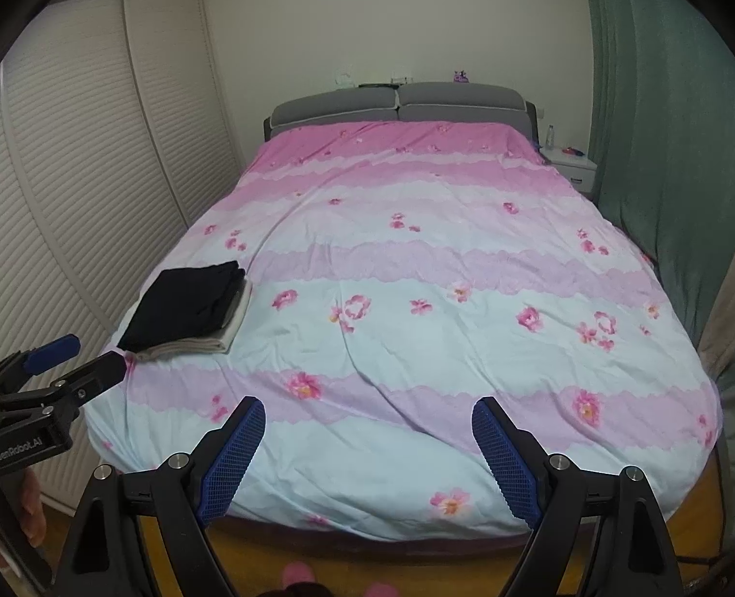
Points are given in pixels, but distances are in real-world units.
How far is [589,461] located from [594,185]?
6.900 feet

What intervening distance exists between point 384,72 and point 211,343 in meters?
2.034

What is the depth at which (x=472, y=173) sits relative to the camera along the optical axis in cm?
103.2

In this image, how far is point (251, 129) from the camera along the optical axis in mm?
2018

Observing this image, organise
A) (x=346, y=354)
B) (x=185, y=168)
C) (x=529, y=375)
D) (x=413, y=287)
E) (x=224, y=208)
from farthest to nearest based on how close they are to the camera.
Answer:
(x=185, y=168) > (x=224, y=208) > (x=413, y=287) > (x=346, y=354) > (x=529, y=375)

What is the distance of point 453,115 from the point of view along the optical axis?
60.92 inches

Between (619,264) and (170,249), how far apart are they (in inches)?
82.57

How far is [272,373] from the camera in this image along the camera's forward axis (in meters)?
0.555

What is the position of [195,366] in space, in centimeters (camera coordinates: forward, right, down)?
(59.8, -39.7, 15.1)

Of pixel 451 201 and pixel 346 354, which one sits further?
pixel 451 201

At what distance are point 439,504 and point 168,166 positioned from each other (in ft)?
6.610

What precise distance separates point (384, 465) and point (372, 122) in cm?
161.8

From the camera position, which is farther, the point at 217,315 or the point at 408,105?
the point at 408,105

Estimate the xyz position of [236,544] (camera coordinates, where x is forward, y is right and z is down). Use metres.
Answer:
(0.683, -0.444, 0.816)

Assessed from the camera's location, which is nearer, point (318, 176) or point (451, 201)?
point (451, 201)

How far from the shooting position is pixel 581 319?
1.759 ft

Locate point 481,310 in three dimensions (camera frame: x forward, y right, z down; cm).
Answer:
(60.5, 24.1, 2.3)

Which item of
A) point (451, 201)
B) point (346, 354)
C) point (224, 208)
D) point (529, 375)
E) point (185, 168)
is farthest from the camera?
point (185, 168)

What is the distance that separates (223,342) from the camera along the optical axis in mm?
618

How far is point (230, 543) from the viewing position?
0.682 meters

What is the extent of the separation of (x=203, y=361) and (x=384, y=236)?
0.547 m

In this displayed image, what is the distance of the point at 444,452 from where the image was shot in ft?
1.276

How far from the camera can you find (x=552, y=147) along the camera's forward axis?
1774 millimetres
